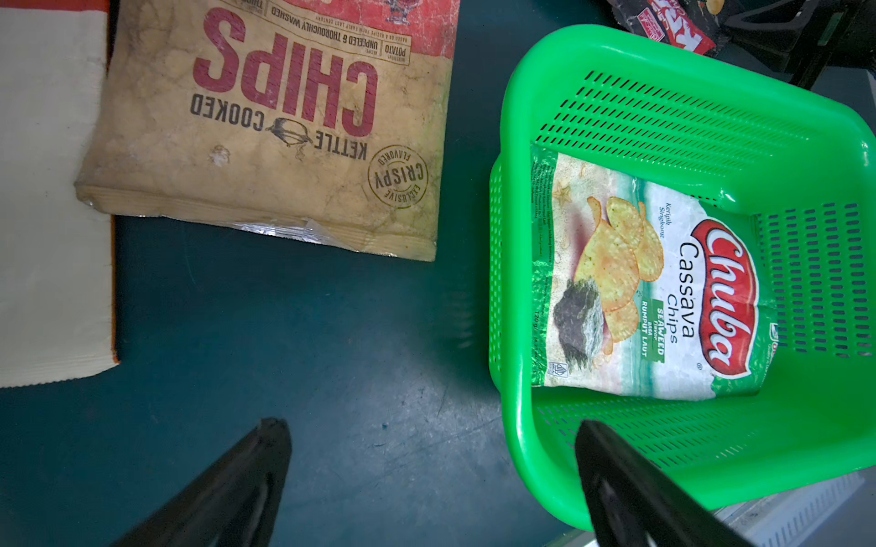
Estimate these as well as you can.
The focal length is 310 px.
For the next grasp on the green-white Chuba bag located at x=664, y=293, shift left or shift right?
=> Right.
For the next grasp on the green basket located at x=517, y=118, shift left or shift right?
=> Right.
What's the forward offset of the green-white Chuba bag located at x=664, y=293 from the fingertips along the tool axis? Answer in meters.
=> 0.173 m.
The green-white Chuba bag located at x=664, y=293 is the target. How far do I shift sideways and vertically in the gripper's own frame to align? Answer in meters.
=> Right: 0.207 m, down: 0.057 m.
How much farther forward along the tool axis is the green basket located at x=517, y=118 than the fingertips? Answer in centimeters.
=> 11.2 cm.
